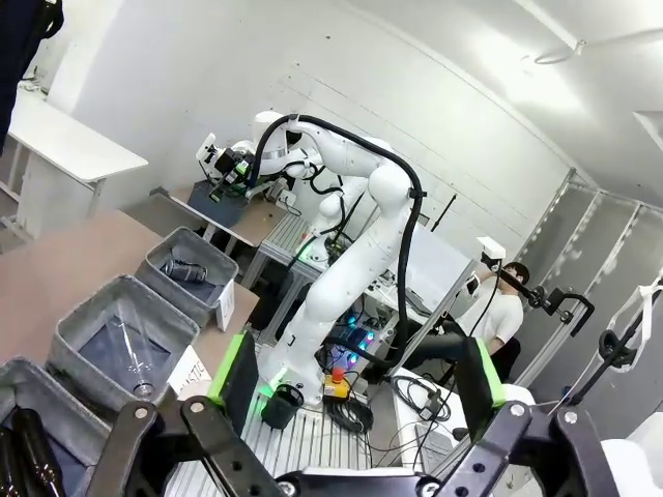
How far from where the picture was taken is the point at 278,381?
1071 millimetres

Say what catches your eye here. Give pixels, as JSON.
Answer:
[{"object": "black can", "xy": [188, 271]}, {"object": "basket", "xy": [167, 245]}]

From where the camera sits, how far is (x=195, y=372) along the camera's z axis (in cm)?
91.3

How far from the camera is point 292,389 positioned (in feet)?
3.438

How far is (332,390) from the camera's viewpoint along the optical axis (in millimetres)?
1173

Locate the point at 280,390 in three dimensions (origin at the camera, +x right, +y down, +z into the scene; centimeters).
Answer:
(-12.0, 37.6, 100.3)

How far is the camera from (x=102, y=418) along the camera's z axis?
0.606 metres

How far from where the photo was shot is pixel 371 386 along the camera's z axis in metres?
1.315

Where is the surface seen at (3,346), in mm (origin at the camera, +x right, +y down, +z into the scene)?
(-663, 186, 561)

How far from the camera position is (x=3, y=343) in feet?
1.855

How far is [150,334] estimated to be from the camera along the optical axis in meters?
0.939
